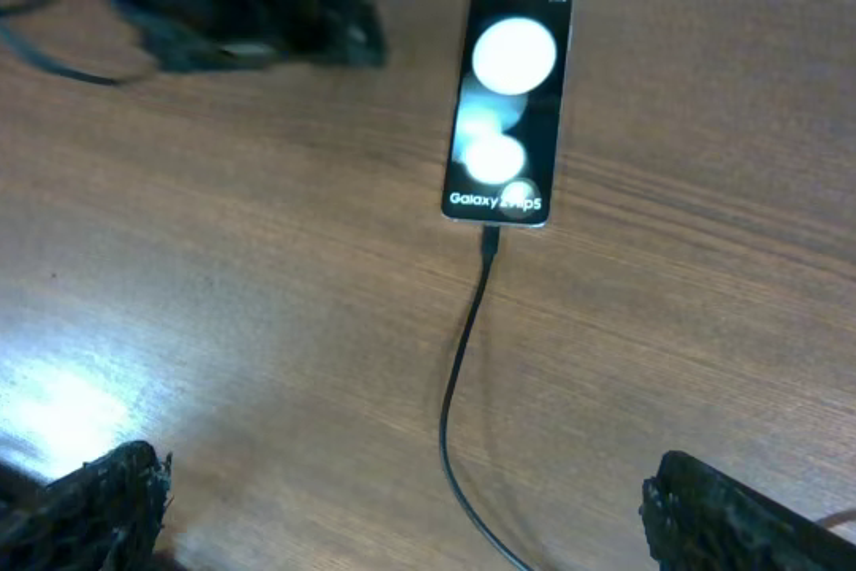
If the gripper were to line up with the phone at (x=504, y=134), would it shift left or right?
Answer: Right, as far as I can tell.
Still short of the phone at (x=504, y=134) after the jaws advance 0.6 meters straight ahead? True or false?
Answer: False.
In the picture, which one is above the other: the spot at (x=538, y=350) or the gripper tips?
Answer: The spot at (x=538, y=350) appears above the gripper tips in the picture.
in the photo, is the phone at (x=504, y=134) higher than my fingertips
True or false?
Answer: True.
